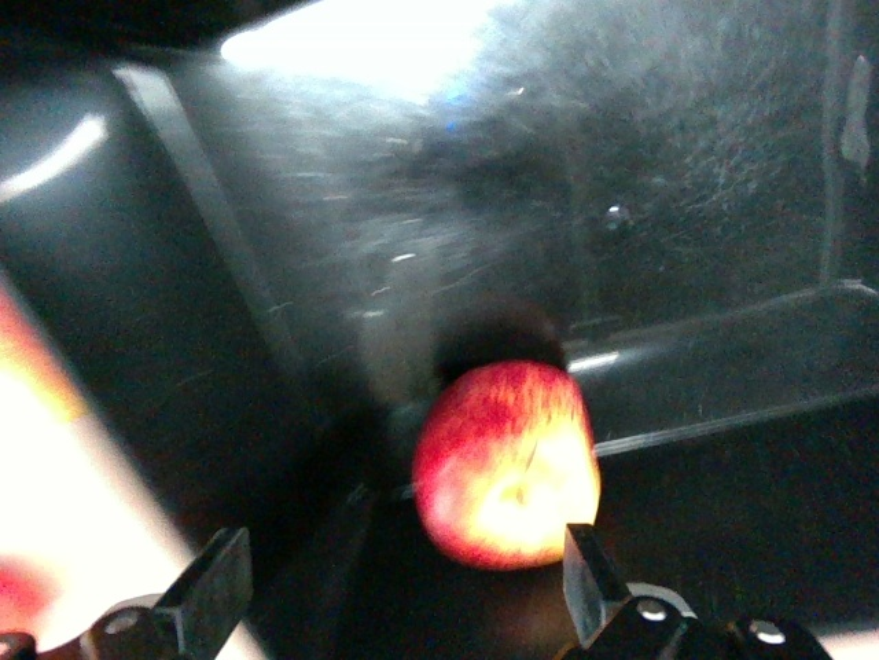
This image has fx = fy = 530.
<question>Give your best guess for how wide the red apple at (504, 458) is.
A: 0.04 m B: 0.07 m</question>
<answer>B</answer>
